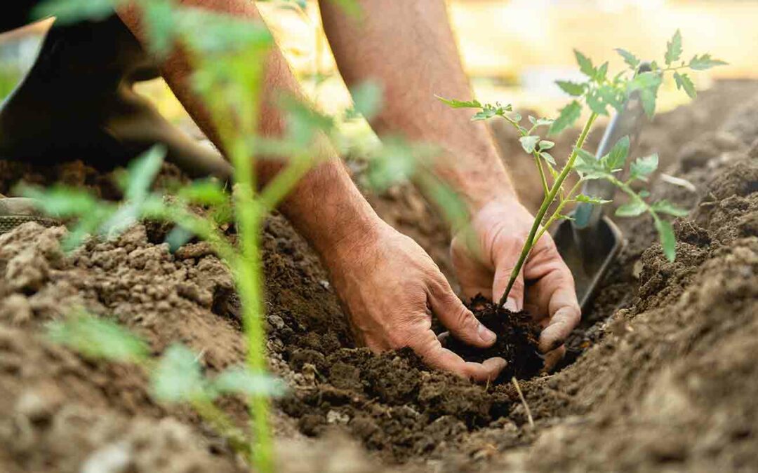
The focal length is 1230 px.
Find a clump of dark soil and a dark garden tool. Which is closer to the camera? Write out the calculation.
Clump of dark soil: pixel (506, 342), depth ≈ 104.3 cm
Dark garden tool: pixel (589, 219), depth ≈ 124.4 cm
Comparison: 104.3 < 124.4
Closer to the camera: clump of dark soil
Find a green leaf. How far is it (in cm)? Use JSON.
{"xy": [97, 339], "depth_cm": 75.3}
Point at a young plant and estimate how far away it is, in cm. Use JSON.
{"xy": [586, 162], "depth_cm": 89.1}
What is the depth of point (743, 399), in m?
0.722
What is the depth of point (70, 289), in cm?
87.5
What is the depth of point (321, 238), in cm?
105.5
